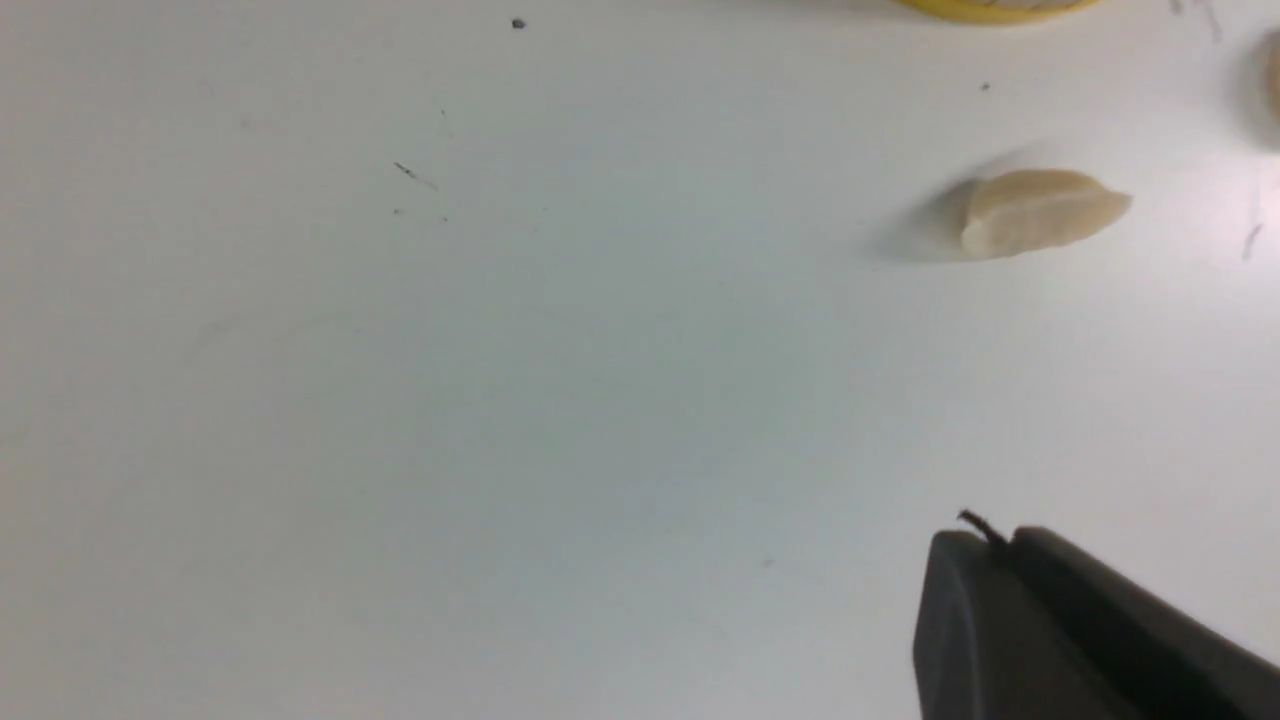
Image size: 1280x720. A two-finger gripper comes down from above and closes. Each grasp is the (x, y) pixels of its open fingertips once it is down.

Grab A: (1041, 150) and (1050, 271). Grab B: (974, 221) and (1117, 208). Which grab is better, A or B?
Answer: A

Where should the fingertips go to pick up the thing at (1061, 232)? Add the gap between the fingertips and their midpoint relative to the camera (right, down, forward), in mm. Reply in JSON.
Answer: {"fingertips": [[1038, 147], [1040, 278]], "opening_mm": 50, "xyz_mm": [150, -60, 345]}

